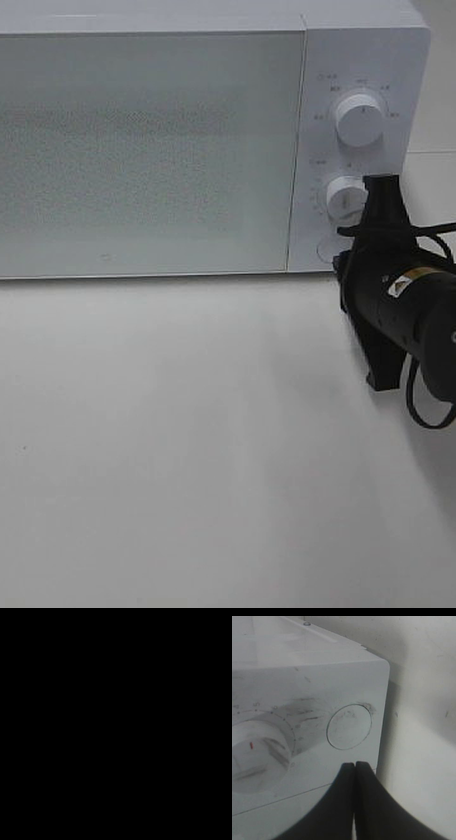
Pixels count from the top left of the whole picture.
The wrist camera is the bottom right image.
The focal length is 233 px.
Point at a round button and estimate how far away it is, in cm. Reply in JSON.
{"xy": [349, 726], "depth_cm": 16.3}
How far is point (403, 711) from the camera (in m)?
0.180
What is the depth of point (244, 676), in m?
0.119
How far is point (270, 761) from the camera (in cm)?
12.6
